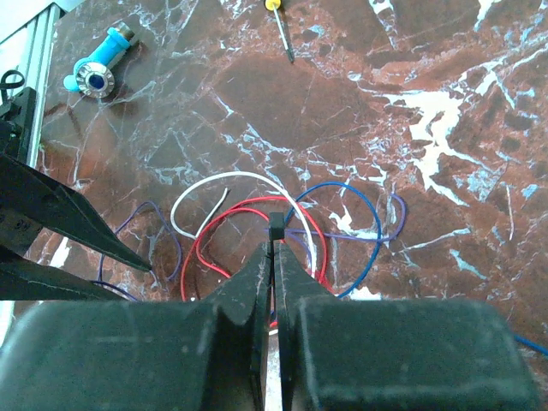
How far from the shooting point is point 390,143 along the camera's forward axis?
22.3 centimetres

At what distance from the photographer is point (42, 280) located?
0.590 ft

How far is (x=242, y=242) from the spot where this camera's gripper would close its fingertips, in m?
0.094

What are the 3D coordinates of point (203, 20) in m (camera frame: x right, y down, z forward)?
(-0.081, -0.209, 0.370)

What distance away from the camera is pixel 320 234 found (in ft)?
0.717

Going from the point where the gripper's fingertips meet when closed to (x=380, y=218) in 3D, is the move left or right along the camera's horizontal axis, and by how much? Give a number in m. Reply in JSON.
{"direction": "right", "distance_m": 0.070}

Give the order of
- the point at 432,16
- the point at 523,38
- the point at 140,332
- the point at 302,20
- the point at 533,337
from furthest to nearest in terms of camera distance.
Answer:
the point at 302,20 > the point at 432,16 > the point at 523,38 > the point at 533,337 > the point at 140,332

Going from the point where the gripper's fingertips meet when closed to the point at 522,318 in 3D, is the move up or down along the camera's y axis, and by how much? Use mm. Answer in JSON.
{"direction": "down", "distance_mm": 35}

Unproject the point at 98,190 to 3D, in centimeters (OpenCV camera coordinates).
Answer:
(-17.8, -1.7, 33.4)

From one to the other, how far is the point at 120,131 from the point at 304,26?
21.6cm

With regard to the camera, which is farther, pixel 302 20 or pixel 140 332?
pixel 302 20

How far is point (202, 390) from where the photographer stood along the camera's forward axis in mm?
30

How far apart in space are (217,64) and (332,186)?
18.9cm

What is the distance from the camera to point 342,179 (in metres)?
0.228

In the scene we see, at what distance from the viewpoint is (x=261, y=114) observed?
0.280 meters

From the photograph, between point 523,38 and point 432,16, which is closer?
point 523,38

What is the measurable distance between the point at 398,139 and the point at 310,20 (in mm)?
154

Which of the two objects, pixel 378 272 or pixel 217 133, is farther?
pixel 217 133

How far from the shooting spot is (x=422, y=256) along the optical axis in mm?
189

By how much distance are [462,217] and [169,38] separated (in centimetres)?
36.2

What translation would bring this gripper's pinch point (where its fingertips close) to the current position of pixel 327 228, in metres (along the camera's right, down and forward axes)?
(0.039, -0.005, 0.070)

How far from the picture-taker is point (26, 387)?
2.9cm

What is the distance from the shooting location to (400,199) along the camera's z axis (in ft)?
0.676

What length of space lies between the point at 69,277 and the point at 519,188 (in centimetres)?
26.5

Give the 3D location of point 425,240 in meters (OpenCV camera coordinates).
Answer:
(0.085, 0.018, 0.191)

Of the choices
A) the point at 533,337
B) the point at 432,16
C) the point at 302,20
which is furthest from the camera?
the point at 302,20

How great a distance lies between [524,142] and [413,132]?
0.198ft
